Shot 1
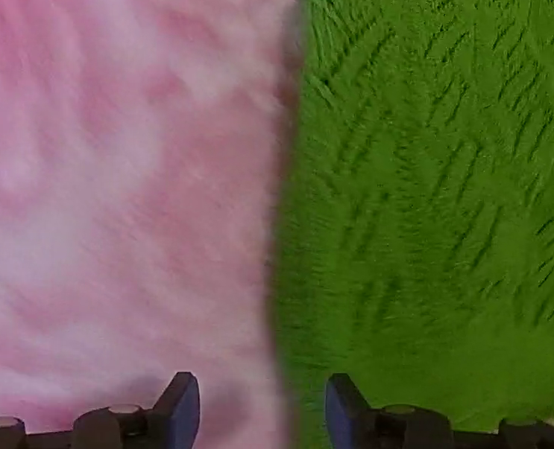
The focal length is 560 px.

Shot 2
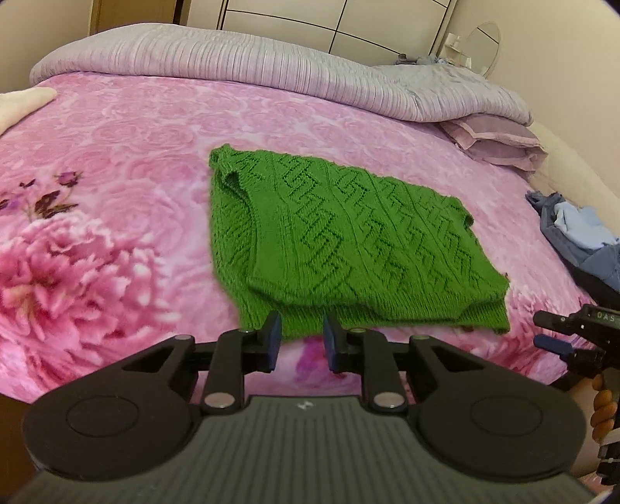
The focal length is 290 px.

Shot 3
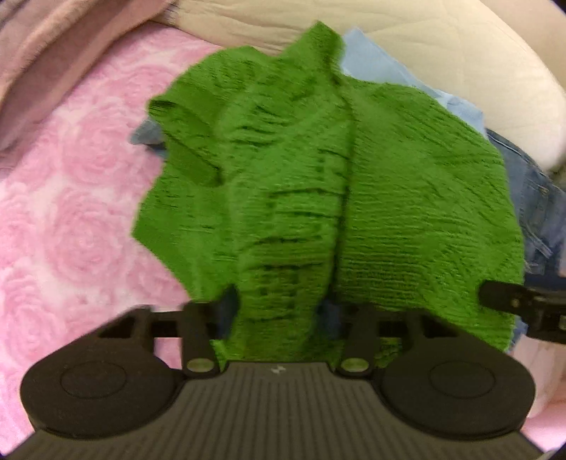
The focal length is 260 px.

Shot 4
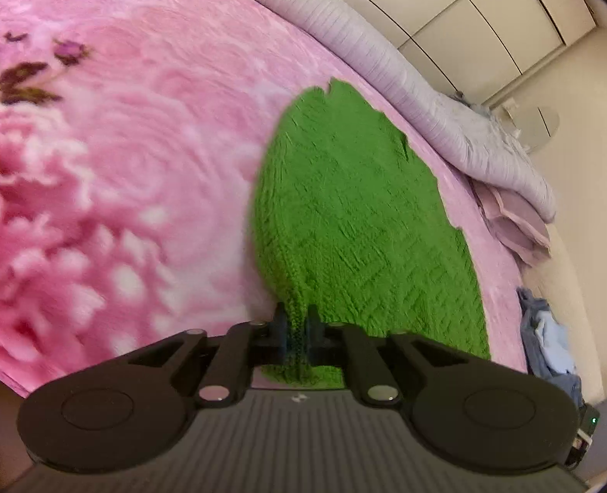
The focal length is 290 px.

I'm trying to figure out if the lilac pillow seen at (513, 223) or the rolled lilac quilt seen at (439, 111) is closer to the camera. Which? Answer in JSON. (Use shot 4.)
{"answer": "rolled lilac quilt"}
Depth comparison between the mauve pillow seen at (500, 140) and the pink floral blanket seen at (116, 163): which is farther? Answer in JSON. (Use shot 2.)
{"answer": "mauve pillow"}
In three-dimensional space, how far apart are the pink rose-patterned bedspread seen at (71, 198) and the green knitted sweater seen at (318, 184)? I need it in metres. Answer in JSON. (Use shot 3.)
{"answer_m": 0.300}
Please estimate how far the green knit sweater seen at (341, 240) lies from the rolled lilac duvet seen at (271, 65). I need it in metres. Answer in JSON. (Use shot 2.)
{"answer_m": 0.689}
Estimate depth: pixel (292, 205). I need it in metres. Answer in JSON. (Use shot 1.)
{"answer_m": 0.192}
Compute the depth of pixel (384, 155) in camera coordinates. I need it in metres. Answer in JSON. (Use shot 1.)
{"answer_m": 0.211}
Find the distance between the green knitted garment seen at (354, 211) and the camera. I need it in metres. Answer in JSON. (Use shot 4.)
{"answer_m": 0.254}
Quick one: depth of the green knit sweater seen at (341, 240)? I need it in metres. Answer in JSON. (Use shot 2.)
{"answer_m": 0.290}
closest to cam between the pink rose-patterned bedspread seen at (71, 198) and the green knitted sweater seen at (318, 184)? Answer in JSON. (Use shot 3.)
{"answer": "green knitted sweater"}
